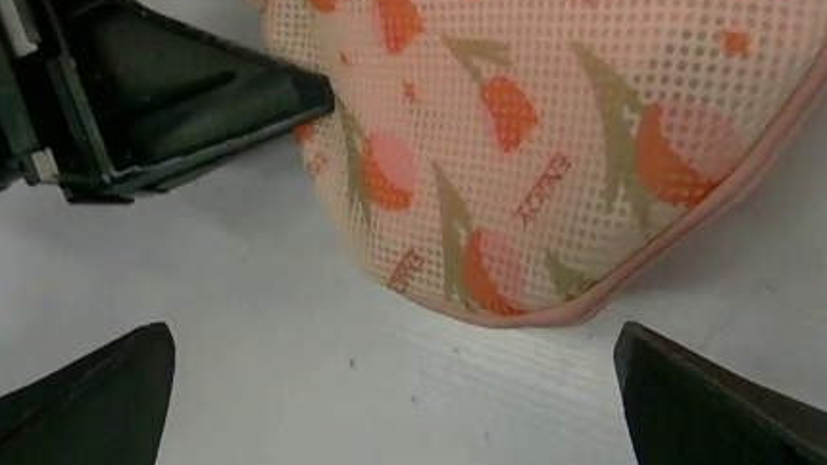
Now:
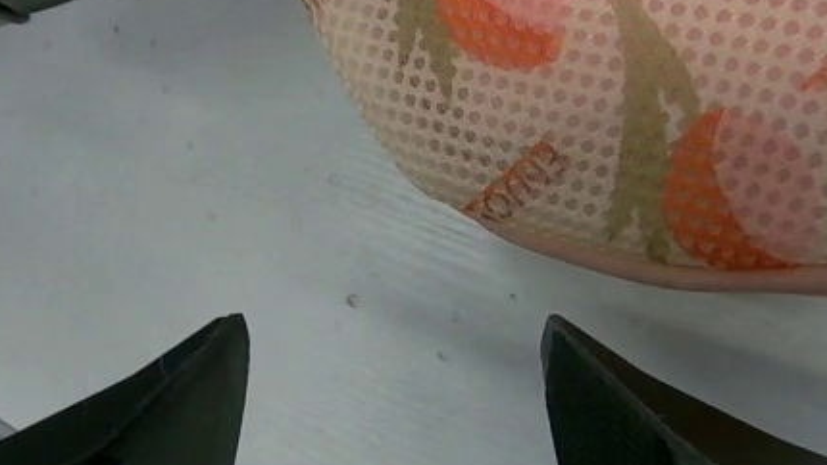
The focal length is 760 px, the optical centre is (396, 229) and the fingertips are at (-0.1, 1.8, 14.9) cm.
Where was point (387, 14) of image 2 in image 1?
[343, 182]
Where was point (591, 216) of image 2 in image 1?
[438, 289]
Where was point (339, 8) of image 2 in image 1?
[323, 179]
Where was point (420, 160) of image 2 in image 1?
[363, 262]
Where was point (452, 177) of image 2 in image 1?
[377, 270]
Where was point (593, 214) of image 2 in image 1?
[438, 287]
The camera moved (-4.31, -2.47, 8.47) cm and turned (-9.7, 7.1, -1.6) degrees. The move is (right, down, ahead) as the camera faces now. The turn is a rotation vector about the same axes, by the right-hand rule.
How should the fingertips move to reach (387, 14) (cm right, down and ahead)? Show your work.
In image 1: (343, 182)
Lens distortion: small
Without the rotation = (343, 182) rotated by (9.7, -7.1, 1.6) degrees = (247, 45)
Shift in x = 247 - 387 = -140 px
Pixels from centre = 247 - 396 = -149 px
Depth = (focal length * move right - pixels from centre * move ahead) / shift = (760 * (-4.31) - (-149) * 8.47) / (-140) = (-3275.6 - (-1262.03)) / (-140) = -2013.57 / (-140) = 14.4 cm
Right of the camera = (x - centre x) * depth / focal length = (387 - 396) * 14.4 / 760 = -0.2 cm
Down from the camera = (y - centre y) * depth / focal length = (14 - 229) * 14.4 / 760 = -4.1 cm
From the fingertips = (right, down, depth) - fingertips = (-0.2, -4.1, 14.4) - (-0.1, 1.8, 14.9) = (-0.1, -5.9, -0.5) cm
Is that point where the fingertips would close? no
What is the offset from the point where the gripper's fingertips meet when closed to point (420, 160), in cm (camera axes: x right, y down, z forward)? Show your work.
In image 1: (363, 262)
Lens distortion: small
Without the rotation = (363, 262) rotated by (9.7, -7.1, 1.6) degrees = (268, 130)
Shift in x = 268 - 420 = -152 px
Pixels from centre = 268 - 396 = -128 px
Depth = (focal length * move right - pixels from centre * move ahead) / shift = (760 * (-4.31) - (-128) * 8.47) / (-152) = (-3275.6 - (-1084.16)) / (-152) = -2191.44 / (-152) = 14.4 cm
Right of the camera = (x - centre x) * depth / focal length = (420 - 396) * 14.4 / 760 = 0.5 cm
Down from the camera = (y - centre y) * depth / focal length = (160 - 229) * 14.4 / 760 = -1.3 cm
From the fingertips = (right, down, depth) - fingertips = (0.5, -1.3, 14.4) - (-0.1, 1.8, 14.9) = (0.6, -3.1, -0.5) cm
Is that point where the fingertips would close? no
